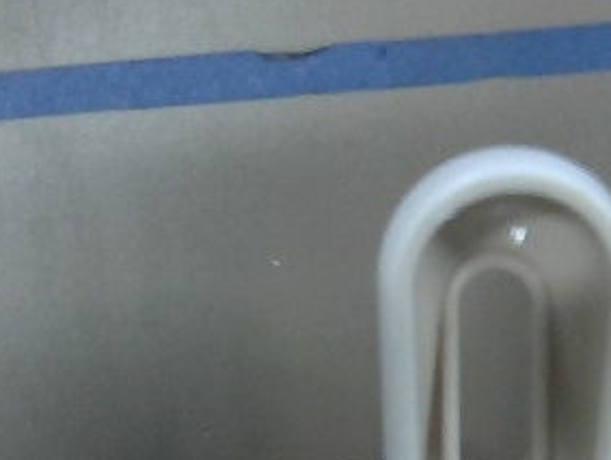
I want to know how far the point at (165,83) is from the camera. 21.6 centimetres
Distance of the point at (204,9) from the lens? 21.6 centimetres
The point at (508,439): more than 14 centimetres from the lens or not? Yes
I'd like to know the distance between the point at (368,385) and the point at (126,299). 5.5 centimetres
Can you estimate how far the point at (165,83) is from the point at (204,9)? 1.7 centimetres
